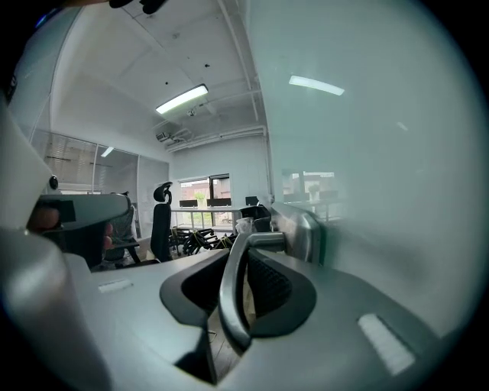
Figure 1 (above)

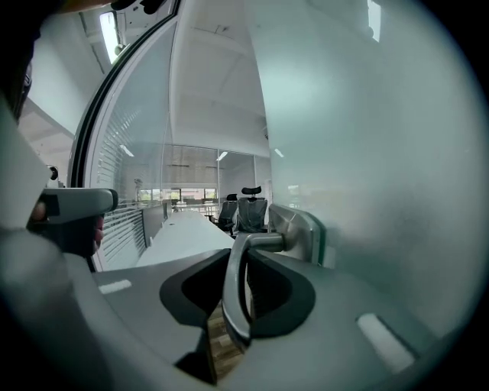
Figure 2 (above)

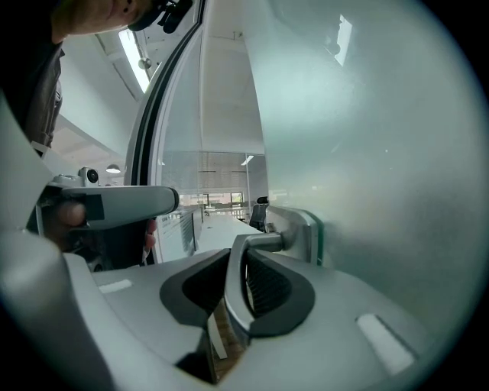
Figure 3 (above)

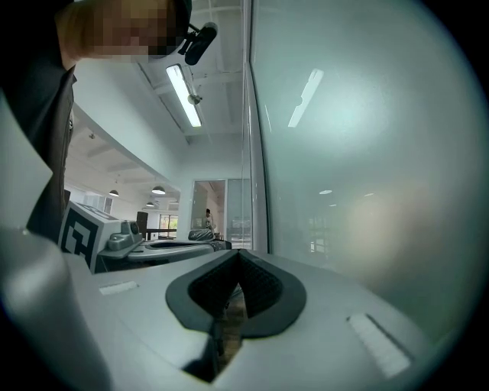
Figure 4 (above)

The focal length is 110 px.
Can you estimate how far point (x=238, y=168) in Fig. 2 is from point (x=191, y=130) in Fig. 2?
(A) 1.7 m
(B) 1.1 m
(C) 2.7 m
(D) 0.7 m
A
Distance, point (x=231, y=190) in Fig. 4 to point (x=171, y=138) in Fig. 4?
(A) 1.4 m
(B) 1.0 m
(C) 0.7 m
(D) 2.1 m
D
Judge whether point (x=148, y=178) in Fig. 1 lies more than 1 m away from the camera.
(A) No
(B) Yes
B
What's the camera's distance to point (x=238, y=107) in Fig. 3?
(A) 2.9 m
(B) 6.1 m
A
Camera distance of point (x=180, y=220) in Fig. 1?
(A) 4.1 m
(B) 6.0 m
A
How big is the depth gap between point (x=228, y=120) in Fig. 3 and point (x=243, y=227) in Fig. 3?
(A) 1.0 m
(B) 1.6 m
B
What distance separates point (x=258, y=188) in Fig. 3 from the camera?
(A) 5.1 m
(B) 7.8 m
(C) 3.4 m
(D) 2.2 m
C
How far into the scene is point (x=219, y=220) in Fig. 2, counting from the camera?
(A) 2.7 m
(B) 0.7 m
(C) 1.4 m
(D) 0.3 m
A
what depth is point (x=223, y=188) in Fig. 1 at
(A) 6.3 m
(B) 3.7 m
B
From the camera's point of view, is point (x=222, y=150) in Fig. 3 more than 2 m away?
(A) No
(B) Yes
B
